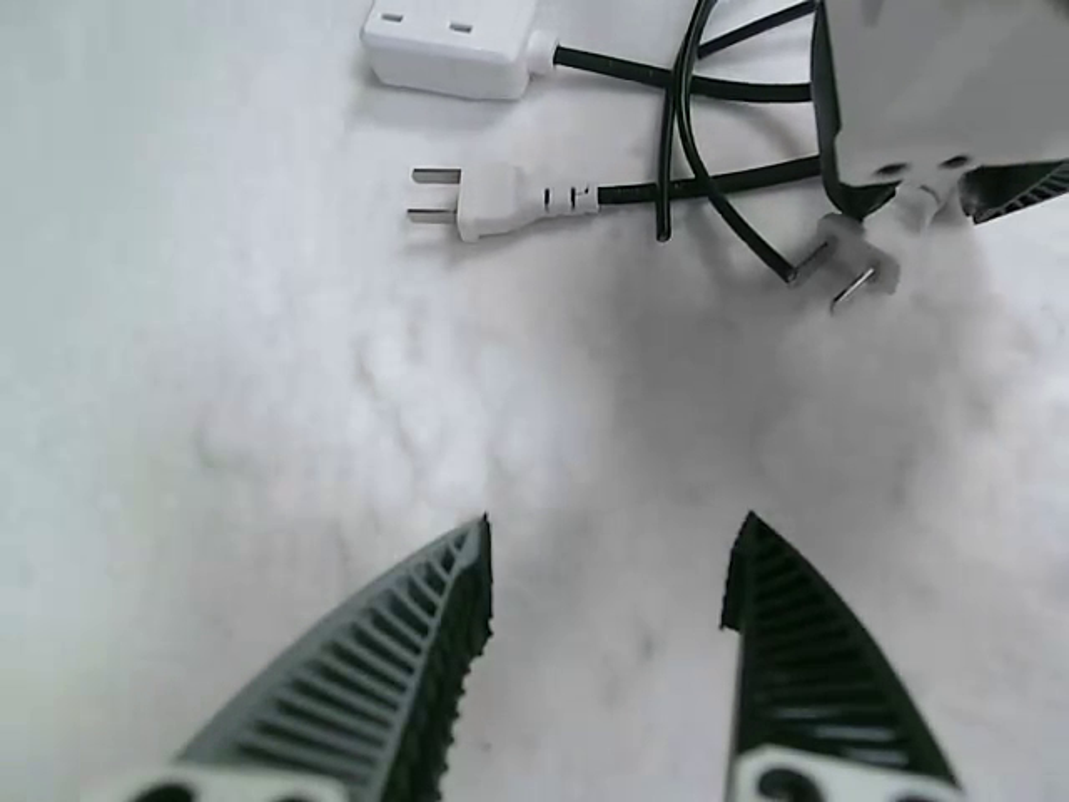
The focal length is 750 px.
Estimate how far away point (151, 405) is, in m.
0.221
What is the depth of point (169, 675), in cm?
19.4
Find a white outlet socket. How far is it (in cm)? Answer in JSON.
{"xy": [450, 40], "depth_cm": 21.3}
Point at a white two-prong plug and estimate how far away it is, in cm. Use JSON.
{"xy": [486, 201], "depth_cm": 20.6}
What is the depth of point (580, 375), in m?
0.194
